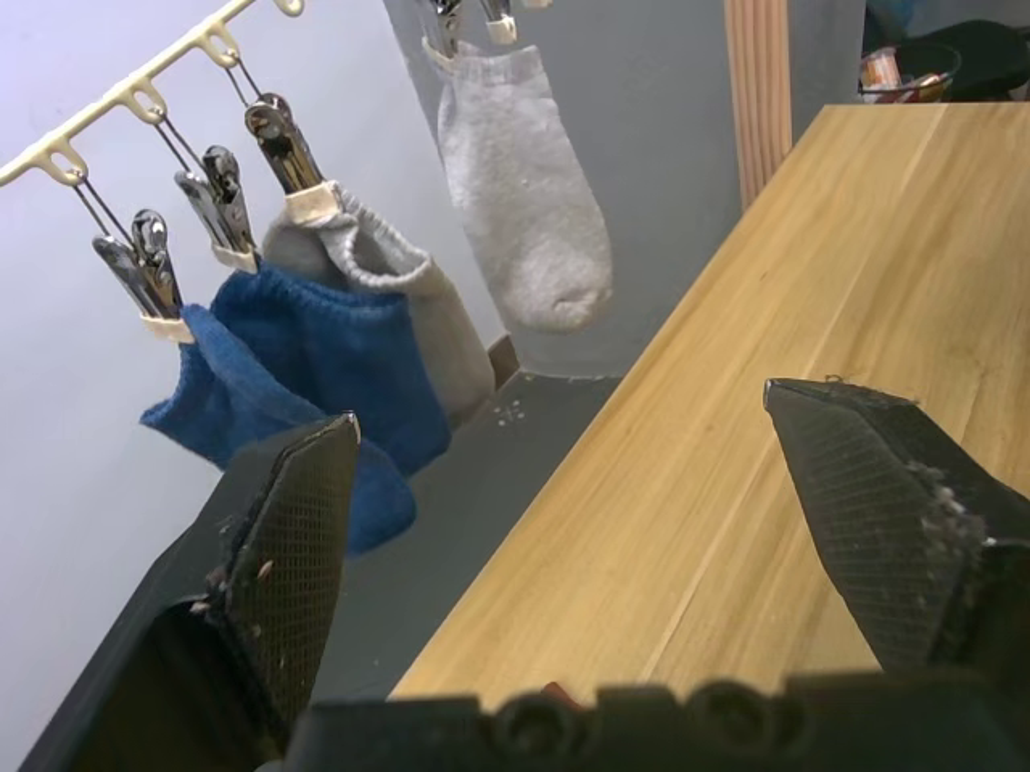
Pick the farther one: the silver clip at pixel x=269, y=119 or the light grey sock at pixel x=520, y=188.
It's the light grey sock.

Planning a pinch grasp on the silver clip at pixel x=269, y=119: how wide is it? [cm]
I'd put it at 1.8 centimeters.

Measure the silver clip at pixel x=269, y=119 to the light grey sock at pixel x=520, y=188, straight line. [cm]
Best guess: 14.8 centimeters.

